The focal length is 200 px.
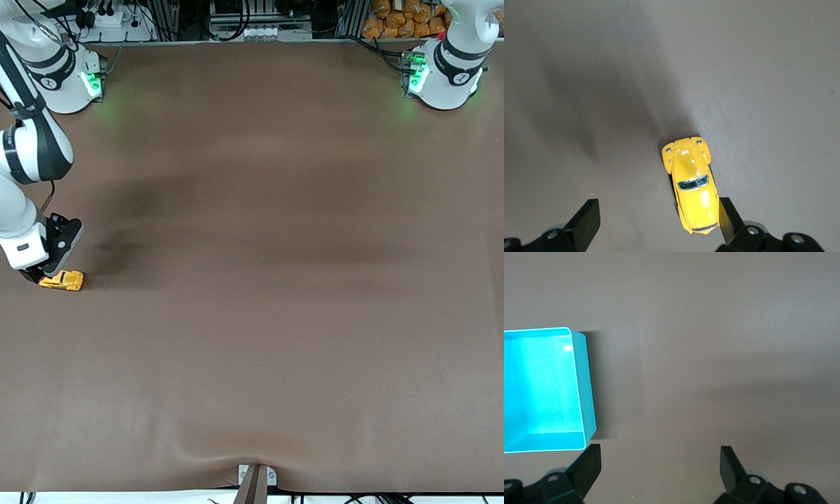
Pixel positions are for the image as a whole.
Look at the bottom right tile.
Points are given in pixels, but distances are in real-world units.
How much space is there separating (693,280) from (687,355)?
0.684 ft

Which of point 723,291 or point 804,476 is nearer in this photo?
point 723,291

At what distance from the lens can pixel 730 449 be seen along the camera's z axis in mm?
141

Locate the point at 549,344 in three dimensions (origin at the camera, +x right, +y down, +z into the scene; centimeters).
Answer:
(-36.7, -10.6, 59.5)

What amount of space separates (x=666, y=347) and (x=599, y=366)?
0.21 m

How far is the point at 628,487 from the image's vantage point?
66.8cm

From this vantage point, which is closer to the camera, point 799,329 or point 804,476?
point 799,329

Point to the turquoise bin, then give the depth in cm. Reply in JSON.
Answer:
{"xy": [583, 383], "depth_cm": 55.6}

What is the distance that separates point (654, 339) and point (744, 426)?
38.2 centimetres

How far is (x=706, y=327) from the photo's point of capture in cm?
57.9

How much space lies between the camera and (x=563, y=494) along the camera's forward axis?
88 mm

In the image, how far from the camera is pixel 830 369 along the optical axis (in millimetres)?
593

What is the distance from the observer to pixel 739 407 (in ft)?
2.02

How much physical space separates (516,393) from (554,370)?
0.434ft

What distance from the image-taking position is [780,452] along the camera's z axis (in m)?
0.64

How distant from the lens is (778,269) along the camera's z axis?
550mm

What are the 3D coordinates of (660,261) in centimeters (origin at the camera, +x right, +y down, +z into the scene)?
(-3.7, -32.5, 55.2)

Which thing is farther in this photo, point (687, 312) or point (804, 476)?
point (804, 476)
